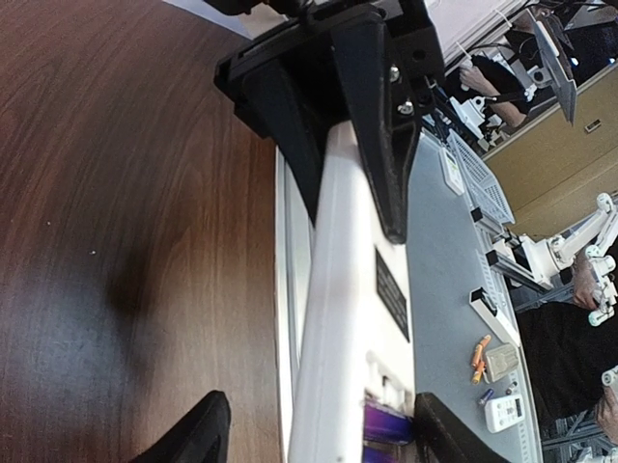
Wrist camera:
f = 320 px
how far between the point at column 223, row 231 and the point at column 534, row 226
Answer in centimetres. 273.8 centimetres
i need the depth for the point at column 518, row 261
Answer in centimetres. 80.3 centimetres
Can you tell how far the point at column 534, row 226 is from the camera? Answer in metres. 2.273 metres
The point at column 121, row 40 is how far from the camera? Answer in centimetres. 29.4 centimetres
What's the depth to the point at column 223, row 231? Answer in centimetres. 27.6 centimetres
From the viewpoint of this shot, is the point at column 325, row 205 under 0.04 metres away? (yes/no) no
